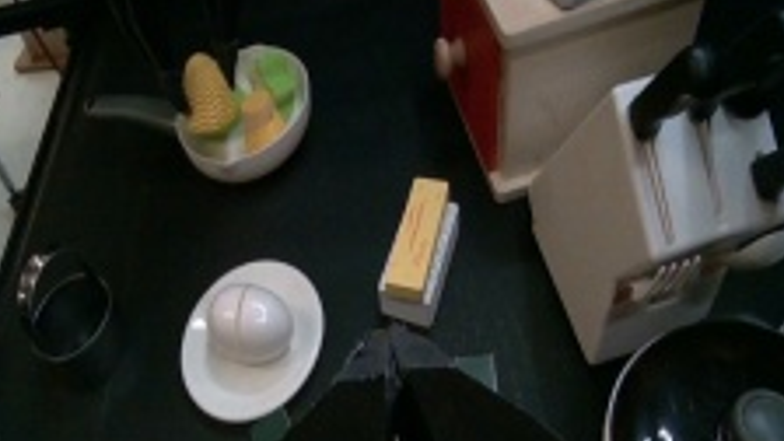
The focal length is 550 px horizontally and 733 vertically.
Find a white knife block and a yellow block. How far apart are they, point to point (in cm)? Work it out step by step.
White knife block: pixel (631, 236), depth ~ 25.2 cm
Yellow block: pixel (418, 232), depth ~ 35.2 cm
Offset in the image plane ~ 9.0 cm
Depth offset = 35.2 - 25.2 = 10.0 cm
Distance = sqrt(offset in the image plane**2 + depth offset**2) = sqrt(9.0**2 + 10.0**2) = 13.5 cm
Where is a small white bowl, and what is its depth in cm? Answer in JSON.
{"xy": [243, 166], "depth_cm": 41.5}
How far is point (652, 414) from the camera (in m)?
0.247
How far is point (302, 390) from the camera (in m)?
0.339
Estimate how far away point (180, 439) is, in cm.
33.3
